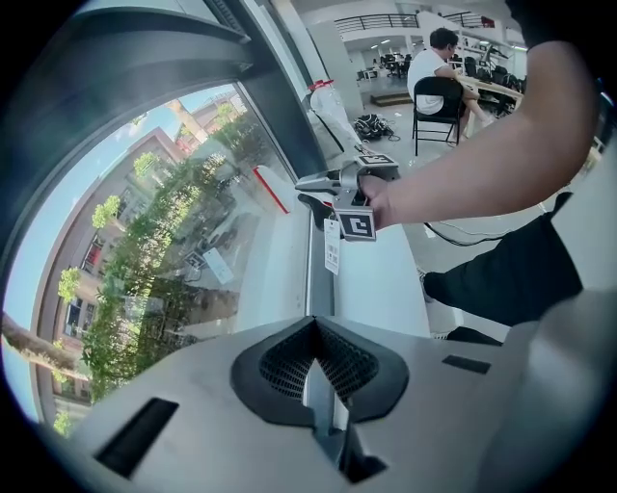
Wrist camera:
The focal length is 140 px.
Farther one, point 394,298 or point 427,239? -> Point 427,239.
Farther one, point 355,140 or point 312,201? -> Point 355,140.
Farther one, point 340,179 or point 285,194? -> Point 285,194.
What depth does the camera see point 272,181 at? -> 30.5 centimeters.
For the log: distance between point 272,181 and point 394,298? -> 48.7 centimeters.
